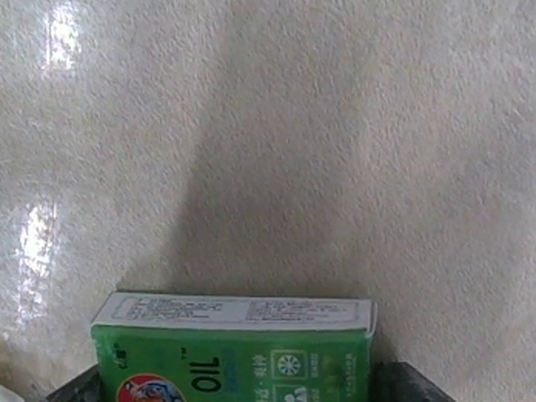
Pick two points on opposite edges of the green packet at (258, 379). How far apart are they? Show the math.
True size ≈ 5.4 cm
Edges: (100, 374), (366, 384)
Size in pixels = sqrt((366 - 100)^2 + (384 - 374)^2) = 266 px
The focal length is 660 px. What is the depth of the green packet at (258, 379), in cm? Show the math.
Depth = focal length * true size / size in pixels = 660 * 5.4 / 266 = 13.4 cm
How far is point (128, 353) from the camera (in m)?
0.133
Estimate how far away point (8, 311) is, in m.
0.150
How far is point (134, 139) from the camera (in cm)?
13.0
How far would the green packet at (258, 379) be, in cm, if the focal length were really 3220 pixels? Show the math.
Depth = focal length * true size / size in pixels = 3220 * 5.4 / 266 = 65.4 cm
